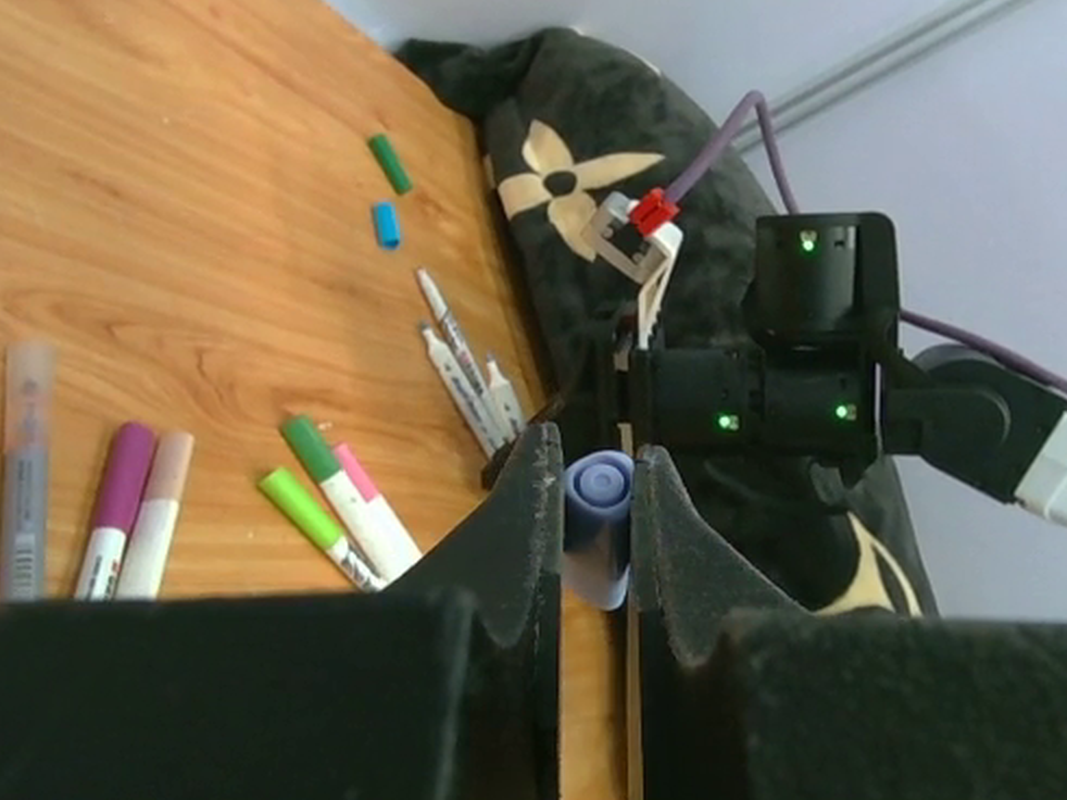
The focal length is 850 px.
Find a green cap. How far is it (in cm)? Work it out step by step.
Pixel: (279, 485)
Endpoints: (267, 473), (336, 543)
Apparent size = √((336 − 267)² + (543 − 473)²) = 98 px
True size ≈ 4.2 cm
Depth = focal length × true size / apparent size = 850 × 4.2 / 98 = 36.4 cm
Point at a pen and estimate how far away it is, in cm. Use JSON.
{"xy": [29, 357], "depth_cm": 27.6}
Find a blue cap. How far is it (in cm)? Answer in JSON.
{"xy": [385, 216], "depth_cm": 53.6}
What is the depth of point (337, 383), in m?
0.429
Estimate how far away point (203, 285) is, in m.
0.374
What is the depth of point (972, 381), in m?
0.412
